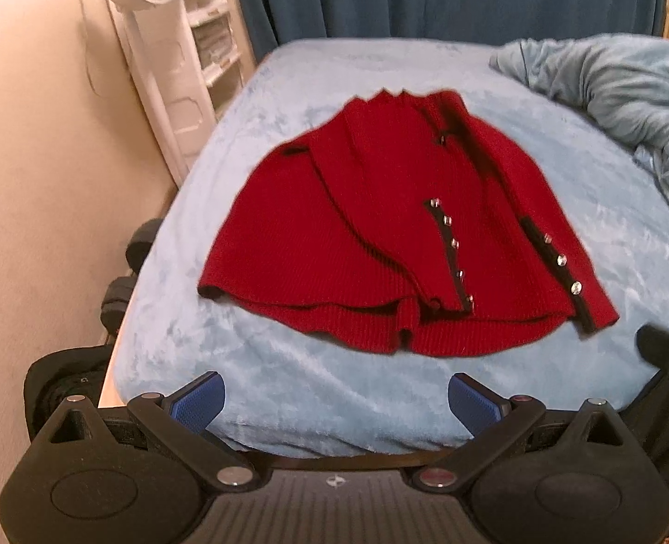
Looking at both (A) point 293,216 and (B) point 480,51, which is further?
(B) point 480,51

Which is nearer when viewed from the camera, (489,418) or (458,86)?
(489,418)

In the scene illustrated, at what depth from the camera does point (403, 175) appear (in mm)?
479

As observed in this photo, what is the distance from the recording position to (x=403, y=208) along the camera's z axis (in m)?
0.426

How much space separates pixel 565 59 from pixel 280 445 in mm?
1096

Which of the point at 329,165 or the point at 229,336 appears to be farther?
the point at 329,165

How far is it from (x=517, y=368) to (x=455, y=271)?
0.410 feet

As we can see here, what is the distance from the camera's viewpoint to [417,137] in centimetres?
56.8

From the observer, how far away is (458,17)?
1.092m

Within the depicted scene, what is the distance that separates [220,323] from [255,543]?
32.5cm

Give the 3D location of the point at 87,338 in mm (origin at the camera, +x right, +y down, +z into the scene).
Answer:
(-657, 165, 738)

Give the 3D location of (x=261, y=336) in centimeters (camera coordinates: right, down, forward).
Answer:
(-7.4, 6.3, 33.8)

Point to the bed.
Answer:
(301, 399)

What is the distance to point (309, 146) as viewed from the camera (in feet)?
1.793

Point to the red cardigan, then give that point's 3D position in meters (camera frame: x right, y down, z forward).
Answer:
(386, 232), at (0.060, -0.046, 0.398)

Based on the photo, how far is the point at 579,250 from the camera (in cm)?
37.6

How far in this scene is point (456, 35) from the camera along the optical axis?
45.67 inches

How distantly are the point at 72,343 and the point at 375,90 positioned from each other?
3.238ft

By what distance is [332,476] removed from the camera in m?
0.059
